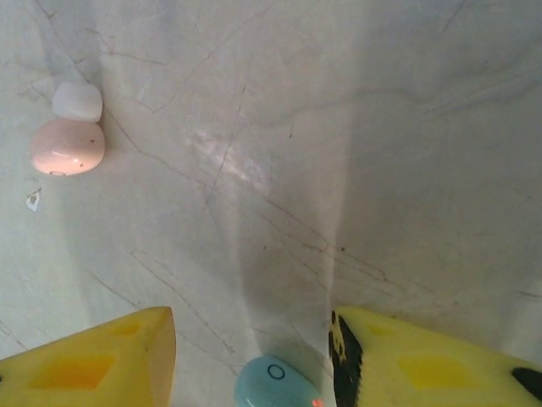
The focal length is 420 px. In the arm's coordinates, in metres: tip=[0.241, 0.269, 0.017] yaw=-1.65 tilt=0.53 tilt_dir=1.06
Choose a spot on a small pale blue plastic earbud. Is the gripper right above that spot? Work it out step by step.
Small pale blue plastic earbud: pixel (273, 394)
Where the gripper would land: (269, 309)
Error right in the picture ≈ 0.004 m
Error up in the picture ≈ -0.016 m
Picture right, in the arm's axes = (cos(yaw), sin(yaw)) = (cos(-1.65), sin(-1.65)) = (-0.079, -0.997)
Picture up, in the arm's axes = (-sin(yaw), cos(yaw)) = (0.997, -0.079)
Move = error right × picture right + error up × picture up = 0.004 × (-0.079, -0.997) + (-0.016) × (0.997, -0.079) = (-0.016, -0.003) m
Target = tip + move = (0.241, 0.269) + (-0.016, -0.003) = (0.225, 0.266) m
Length of the move = √((-0.016)² + (-0.003)²) = 0.016 m
Lined up (within 0.02 m)? 0.016 < 0.02, so yes
